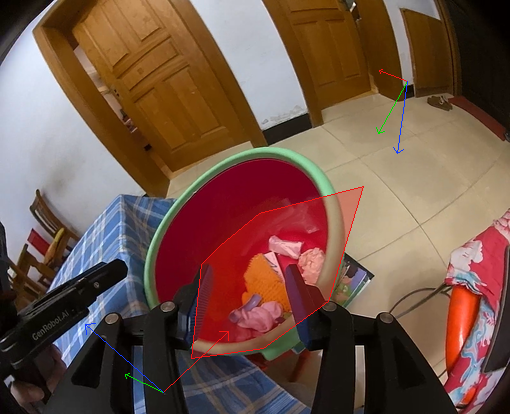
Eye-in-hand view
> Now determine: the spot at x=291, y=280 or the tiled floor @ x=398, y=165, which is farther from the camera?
The tiled floor @ x=398, y=165
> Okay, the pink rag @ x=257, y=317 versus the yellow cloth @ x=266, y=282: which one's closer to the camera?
The pink rag
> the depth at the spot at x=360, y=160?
About 35.0 in
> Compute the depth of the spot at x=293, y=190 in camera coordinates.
About 10.3 in
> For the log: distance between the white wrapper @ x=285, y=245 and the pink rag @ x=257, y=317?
About 6.4 in
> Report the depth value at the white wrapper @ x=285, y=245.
About 15.7 in
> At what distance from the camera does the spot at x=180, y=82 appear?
About 42.3 in
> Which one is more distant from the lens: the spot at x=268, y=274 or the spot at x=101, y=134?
The spot at x=101, y=134
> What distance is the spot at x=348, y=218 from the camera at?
About 28.9 in
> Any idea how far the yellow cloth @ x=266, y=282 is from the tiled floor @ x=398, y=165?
About 36.0 in
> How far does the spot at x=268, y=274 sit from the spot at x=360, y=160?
About 34.0 in
